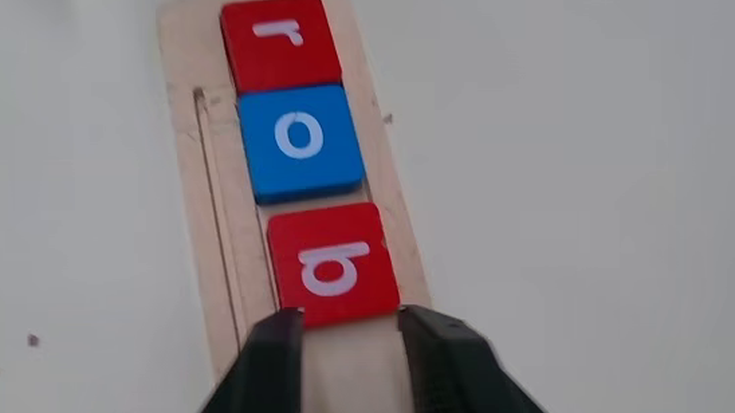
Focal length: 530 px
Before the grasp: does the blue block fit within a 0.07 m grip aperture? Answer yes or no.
yes
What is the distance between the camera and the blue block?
The depth is 0.135 m.
